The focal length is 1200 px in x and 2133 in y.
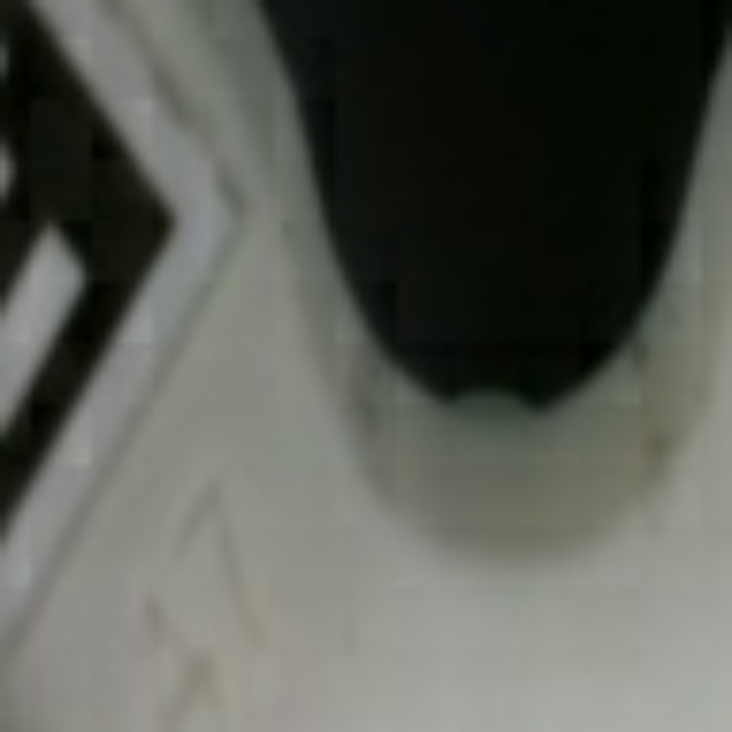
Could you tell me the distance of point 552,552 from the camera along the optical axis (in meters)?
0.07

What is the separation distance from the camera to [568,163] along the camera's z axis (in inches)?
4.14

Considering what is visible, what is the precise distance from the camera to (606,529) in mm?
68

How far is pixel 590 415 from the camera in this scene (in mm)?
76

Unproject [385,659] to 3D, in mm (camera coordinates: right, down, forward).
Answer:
(1, 9, 70)

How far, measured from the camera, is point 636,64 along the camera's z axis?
10.3 cm

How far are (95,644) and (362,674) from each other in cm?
1.5

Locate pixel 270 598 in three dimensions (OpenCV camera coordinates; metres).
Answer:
(-0.005, 0.007, 0.070)

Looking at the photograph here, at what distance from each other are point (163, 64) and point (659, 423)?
0.03m

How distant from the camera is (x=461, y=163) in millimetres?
106

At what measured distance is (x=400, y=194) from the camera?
0.11 m

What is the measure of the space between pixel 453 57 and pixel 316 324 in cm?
3.9

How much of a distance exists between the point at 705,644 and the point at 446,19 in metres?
0.04

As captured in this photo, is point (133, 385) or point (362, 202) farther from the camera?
point (362, 202)

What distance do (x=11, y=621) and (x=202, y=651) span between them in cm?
1.1

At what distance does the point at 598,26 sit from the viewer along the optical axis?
0.336 ft

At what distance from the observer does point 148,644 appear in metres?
0.07

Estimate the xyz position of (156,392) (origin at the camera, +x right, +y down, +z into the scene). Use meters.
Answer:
(-0.012, 0.001, 0.068)

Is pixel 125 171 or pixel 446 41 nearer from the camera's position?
pixel 125 171

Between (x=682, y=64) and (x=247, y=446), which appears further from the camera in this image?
(x=682, y=64)

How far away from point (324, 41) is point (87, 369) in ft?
0.14
